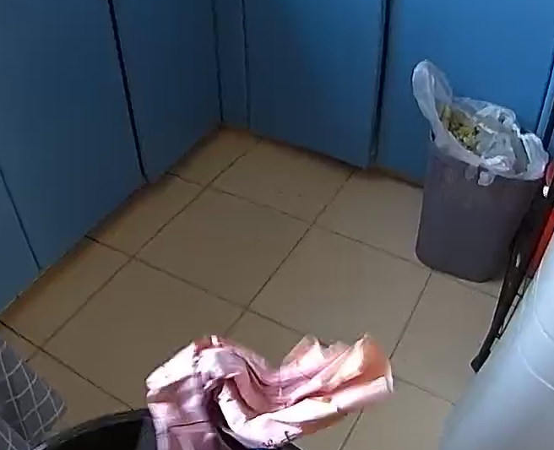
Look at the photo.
Query: dist point (491, 412) to the spot at (260, 383), in meters? Leave out the unit.
Result: 0.645
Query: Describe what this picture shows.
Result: A crumpled pink cloth is in the foreground above a tan tiled floor, with blue panels behind and a lined bin on the right.
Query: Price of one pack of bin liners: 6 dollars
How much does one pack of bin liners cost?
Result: One pack of bin liners costs 6 dollars.
Query: I wonder if point (34, 307) is further away from the camera than point (198, 192). Answer yes or no.
Result: no
Query: Report the depth value at the spot at (260, 383). [meters] Leave out the unit.
Result: 0.111
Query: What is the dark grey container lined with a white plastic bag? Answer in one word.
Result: Bin
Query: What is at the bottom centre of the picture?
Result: A crumpled pink cloth
